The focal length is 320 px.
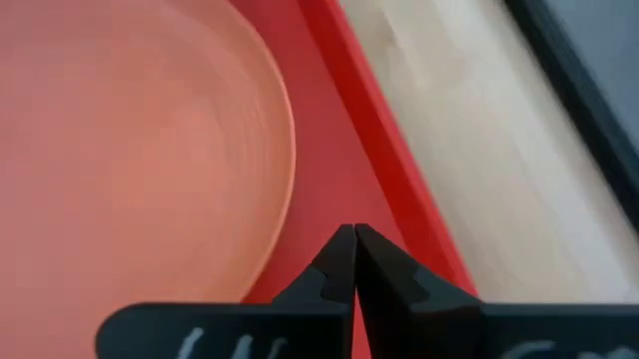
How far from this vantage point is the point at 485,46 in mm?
262

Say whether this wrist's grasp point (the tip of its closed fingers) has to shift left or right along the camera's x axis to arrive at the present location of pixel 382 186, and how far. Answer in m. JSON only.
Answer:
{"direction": "right", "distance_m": 0.030}

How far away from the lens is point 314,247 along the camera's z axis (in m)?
0.200

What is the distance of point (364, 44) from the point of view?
24.3 cm

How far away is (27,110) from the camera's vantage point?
18.2 cm

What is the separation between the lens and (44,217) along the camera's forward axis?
0.171 m

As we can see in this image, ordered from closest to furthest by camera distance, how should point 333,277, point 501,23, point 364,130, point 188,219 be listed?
point 333,277
point 188,219
point 364,130
point 501,23

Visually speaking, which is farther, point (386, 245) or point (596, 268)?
point (596, 268)

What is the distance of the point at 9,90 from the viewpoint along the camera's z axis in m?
0.181

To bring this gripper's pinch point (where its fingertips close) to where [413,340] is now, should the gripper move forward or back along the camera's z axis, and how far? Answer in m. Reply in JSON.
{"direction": "back", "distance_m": 0.055}

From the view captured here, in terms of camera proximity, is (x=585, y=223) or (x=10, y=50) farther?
(x=585, y=223)

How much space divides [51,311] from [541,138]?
0.331 meters

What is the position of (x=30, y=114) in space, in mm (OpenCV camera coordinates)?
(-166, -38, 182)

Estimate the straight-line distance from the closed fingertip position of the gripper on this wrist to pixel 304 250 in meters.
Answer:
0.095

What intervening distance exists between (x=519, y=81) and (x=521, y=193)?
95 millimetres

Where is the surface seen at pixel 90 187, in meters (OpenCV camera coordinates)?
(-0.129, 0.004, 0.178)

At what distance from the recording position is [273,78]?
18.1 centimetres

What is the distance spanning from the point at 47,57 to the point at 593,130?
1.237 ft

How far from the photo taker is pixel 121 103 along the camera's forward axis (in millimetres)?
191

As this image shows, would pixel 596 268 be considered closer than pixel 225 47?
No

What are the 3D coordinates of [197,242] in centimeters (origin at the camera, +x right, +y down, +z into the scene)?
(-6.7, 3.3, 17.2)

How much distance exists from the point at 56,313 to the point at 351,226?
0.512 feet

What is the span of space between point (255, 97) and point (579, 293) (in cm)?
25.2

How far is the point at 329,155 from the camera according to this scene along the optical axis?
21.5 cm

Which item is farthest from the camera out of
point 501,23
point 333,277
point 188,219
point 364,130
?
point 501,23

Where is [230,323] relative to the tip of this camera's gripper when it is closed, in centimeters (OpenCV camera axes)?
(-2.0, -0.3, -7.4)

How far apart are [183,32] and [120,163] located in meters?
0.085
